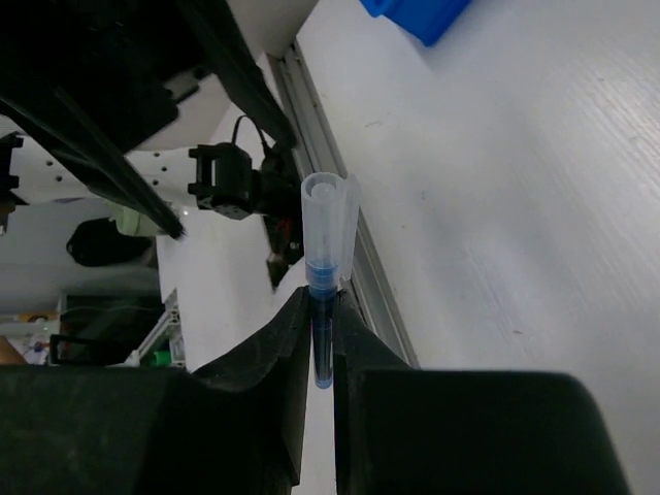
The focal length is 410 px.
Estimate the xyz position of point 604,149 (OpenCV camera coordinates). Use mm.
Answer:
(200, -72, 301)

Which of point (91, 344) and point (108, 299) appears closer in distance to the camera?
point (91, 344)

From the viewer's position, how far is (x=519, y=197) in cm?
34.7

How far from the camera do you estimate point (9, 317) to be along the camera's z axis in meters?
2.53

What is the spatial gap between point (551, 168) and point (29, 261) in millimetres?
2893

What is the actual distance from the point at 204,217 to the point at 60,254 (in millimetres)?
2184

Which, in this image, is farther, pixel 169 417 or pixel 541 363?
pixel 541 363

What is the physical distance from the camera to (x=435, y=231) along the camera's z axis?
16.13 inches

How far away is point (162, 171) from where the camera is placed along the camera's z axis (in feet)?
1.60

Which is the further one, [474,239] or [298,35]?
[298,35]

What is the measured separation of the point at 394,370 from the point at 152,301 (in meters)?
3.26

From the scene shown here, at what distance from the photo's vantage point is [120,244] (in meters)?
2.55

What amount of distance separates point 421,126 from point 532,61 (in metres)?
0.12

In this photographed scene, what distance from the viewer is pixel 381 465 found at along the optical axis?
0.096 ft

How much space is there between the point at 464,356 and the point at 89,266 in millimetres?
2757

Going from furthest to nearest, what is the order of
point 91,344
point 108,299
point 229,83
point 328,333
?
point 108,299 → point 91,344 → point 229,83 → point 328,333

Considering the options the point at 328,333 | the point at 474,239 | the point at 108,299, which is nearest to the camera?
the point at 328,333

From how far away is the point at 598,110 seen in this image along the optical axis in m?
0.31

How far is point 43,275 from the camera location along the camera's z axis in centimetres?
246.7

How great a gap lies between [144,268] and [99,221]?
0.41 m

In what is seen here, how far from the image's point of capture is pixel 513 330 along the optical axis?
13.36 inches

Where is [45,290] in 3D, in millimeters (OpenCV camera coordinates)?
(-1856, 289, 2531)

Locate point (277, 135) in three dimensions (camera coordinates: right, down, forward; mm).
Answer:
(-27, -47, 176)
